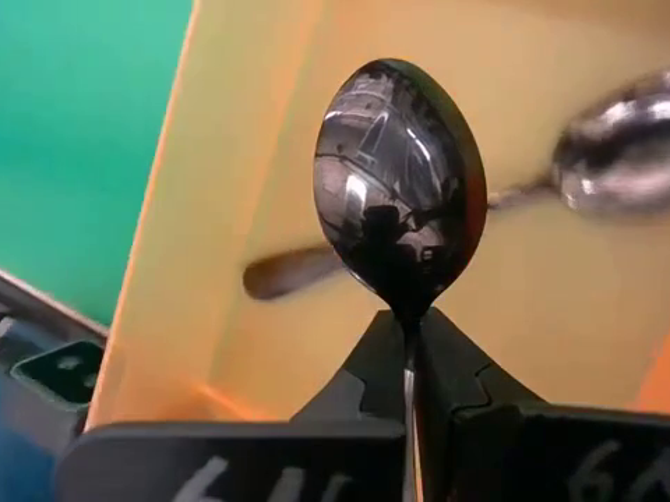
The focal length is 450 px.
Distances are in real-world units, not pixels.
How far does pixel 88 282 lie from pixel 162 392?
0.095m

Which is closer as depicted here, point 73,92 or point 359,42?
point 359,42

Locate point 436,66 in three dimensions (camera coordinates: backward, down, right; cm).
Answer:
(-18.8, -7.7, 4.2)

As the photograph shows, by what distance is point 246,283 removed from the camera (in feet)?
0.725

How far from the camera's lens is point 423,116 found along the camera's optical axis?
9.3 centimetres

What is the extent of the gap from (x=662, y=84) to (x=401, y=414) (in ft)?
0.487

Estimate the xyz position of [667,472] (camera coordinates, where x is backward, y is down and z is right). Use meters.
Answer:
(-0.035, 0.017, 0.026)

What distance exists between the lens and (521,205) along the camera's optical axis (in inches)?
7.04

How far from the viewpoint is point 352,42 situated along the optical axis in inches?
7.86

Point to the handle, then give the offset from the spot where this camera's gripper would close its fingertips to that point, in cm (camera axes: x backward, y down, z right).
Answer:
(406, 324), offset (1.4, -0.4, 0.1)

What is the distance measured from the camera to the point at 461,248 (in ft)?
0.321

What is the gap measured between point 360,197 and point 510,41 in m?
0.125

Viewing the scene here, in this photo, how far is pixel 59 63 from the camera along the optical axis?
25.5 centimetres

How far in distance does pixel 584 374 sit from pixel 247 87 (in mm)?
176

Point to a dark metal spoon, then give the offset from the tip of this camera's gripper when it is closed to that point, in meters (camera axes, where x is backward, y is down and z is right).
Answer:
(402,176), offset (0.014, -0.035, 0.000)

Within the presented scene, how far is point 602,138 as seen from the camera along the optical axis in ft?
0.519

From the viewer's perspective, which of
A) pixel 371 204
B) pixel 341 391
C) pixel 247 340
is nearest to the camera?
pixel 341 391

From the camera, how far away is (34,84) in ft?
0.859

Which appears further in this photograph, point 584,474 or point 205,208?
point 205,208
